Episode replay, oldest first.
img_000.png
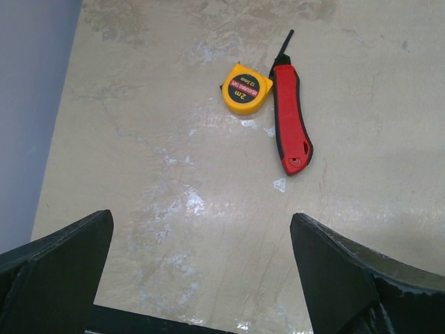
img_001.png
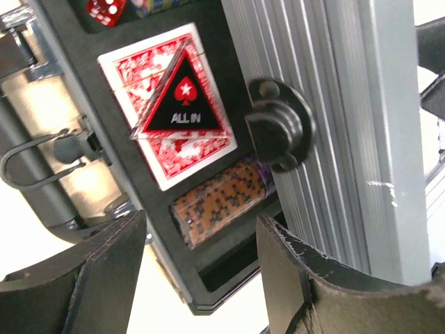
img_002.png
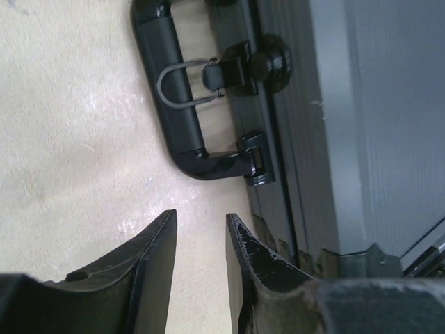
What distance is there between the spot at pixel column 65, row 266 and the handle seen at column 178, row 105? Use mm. About 135 millimeters
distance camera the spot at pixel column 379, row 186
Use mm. About 199 millimeters
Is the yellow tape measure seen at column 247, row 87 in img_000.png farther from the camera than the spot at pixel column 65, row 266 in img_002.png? Yes
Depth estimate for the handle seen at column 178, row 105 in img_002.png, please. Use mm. About 201 millimeters
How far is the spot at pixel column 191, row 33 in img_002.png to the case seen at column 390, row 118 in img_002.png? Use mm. About 150 millimeters
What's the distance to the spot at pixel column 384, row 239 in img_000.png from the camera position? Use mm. About 341 millimeters
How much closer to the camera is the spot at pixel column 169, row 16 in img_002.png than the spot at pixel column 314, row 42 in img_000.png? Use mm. 208 millimeters
